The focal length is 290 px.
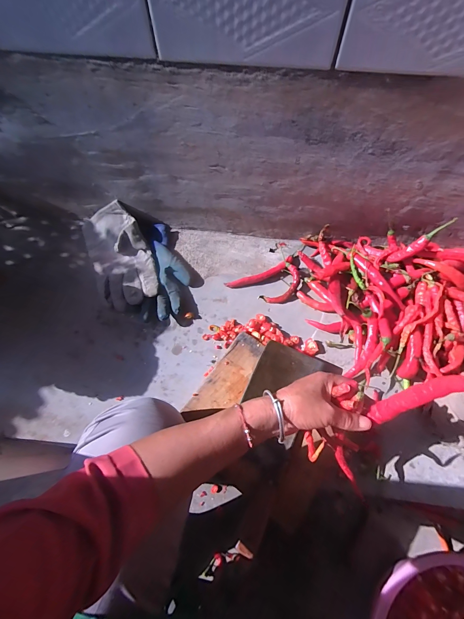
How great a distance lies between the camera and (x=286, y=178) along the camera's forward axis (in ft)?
1.577

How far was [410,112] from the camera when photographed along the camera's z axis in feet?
1.208

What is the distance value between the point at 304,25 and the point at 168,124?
0.210 metres

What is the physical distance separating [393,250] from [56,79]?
607 millimetres

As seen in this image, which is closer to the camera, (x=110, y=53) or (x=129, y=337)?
(x=110, y=53)

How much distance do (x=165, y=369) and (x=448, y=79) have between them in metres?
0.568

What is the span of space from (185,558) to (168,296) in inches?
22.81

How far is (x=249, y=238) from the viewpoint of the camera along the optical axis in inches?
24.87

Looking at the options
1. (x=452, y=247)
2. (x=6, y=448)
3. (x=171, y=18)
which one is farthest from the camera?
(x=452, y=247)

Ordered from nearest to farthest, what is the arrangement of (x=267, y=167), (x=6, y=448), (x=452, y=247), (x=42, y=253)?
(x=267, y=167)
(x=6, y=448)
(x=452, y=247)
(x=42, y=253)

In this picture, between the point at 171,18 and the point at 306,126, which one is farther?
the point at 306,126

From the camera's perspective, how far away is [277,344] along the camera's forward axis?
51.0cm

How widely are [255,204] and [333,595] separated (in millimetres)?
806

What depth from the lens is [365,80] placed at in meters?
0.340

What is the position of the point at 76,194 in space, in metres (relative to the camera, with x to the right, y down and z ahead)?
(-0.329, -0.243, 0.602)

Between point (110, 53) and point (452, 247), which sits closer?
point (110, 53)

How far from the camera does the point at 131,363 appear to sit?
20.94 inches

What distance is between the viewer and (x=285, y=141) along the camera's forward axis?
42.0 cm

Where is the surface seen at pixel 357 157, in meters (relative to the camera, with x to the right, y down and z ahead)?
(0.190, -0.229, 0.430)

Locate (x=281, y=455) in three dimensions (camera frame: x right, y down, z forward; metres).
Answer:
(0.077, 0.226, 0.440)

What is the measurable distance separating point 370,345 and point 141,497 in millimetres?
413

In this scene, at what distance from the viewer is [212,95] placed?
381 mm

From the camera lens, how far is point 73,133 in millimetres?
469
